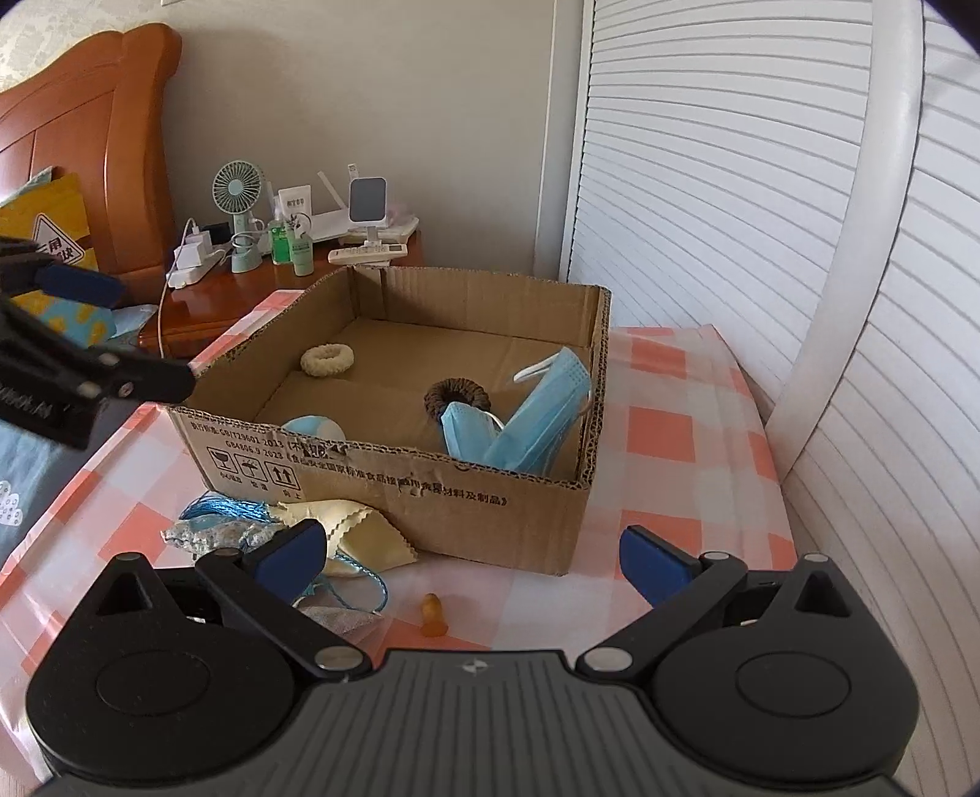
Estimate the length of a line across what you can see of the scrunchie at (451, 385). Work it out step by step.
True span ≈ 4.4 cm
Opposite edges: (424, 404), (485, 391)
Apparent span = √((485 − 424)² + (404 − 391)²) = 62 px
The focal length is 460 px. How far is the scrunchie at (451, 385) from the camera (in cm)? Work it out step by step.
Distance = focal length × true span / apparent span = 460 × 4.4 / 62 = 32.6 cm
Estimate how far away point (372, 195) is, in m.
0.690
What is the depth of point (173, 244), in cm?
72.4
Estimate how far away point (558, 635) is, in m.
0.220
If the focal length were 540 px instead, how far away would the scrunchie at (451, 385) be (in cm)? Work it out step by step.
Distance = focal length × true span / apparent span = 540 × 4.4 / 62 = 38.3 cm
